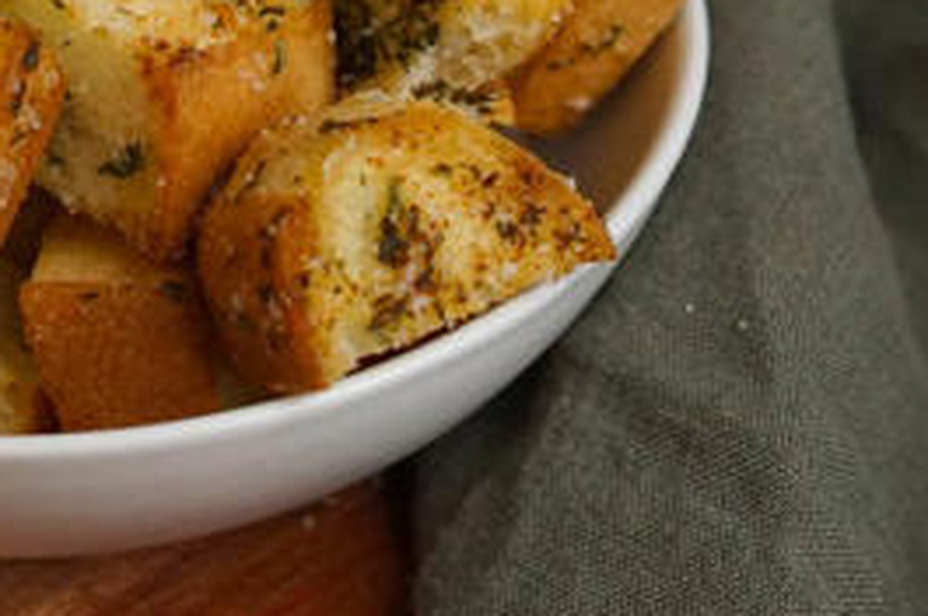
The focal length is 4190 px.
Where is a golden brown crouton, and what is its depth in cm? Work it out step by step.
Location: (379, 236)
Edge pixels: (201, 285), (572, 187)
Size in pixels = √((572 − 201)² + (285 − 187)²) = 384 px
True size ≈ 4.2 cm
Depth = focal length × true size ÷ size in pixels = 4190 × 4.2 ÷ 384 = 45.8 cm
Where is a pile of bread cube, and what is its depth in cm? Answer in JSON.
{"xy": [68, 1], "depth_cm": 46.4}
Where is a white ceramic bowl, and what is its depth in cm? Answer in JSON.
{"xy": [43, 463], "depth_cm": 45.2}
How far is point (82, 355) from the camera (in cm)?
46.3
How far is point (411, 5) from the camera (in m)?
0.48
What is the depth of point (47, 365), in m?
0.46
